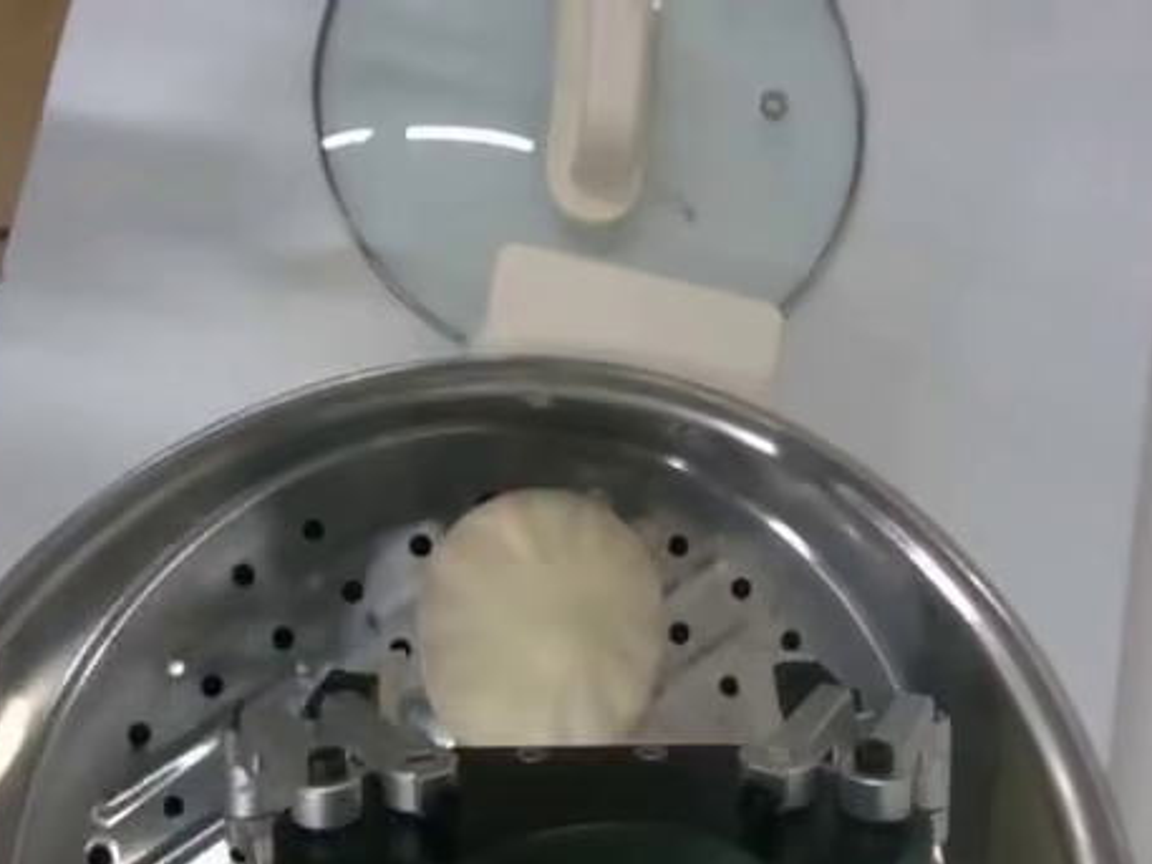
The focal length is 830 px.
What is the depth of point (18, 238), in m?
0.409
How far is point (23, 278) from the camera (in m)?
0.406
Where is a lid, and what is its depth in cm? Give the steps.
Pixel: (709, 96)
Opposite edges: (326, 170), (858, 170)
Apparent span = 858 − 326 = 532 px
Physical span ≈ 27.3 cm
Depth = focal length × physical span ÷ apparent span = 830 × 27.3 ÷ 532 = 42.6 cm
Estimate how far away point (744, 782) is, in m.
0.156
